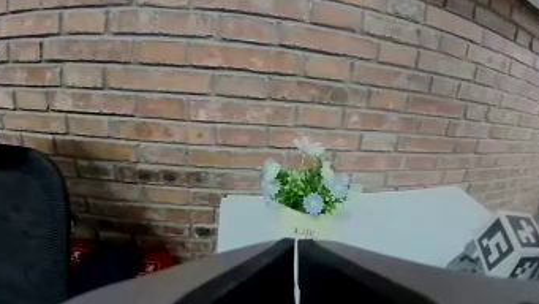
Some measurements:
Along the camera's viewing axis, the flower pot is 17.7 inches out.
